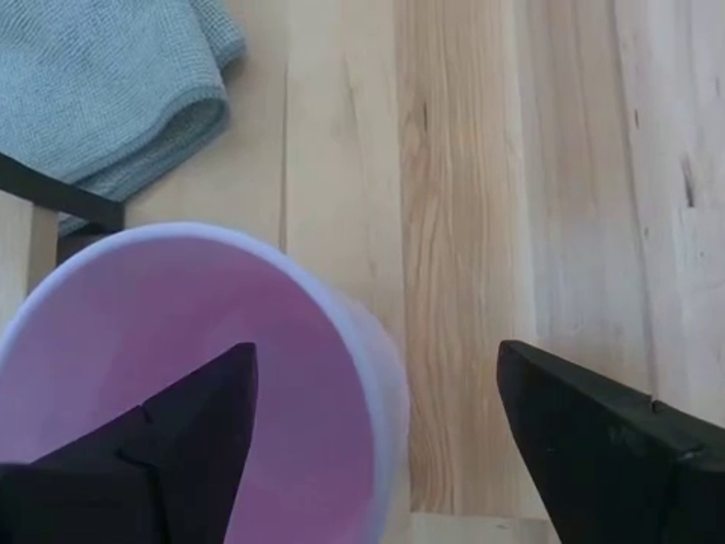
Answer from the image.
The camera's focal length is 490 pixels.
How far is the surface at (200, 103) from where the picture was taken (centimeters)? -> Roughly 18.4 cm.
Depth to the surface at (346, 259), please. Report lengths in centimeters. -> 18.2 cm from the camera.
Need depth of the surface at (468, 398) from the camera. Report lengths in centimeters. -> 16.8 cm or so.
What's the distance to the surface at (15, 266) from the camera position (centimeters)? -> 15.2 cm or so.
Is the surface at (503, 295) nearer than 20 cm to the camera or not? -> Yes
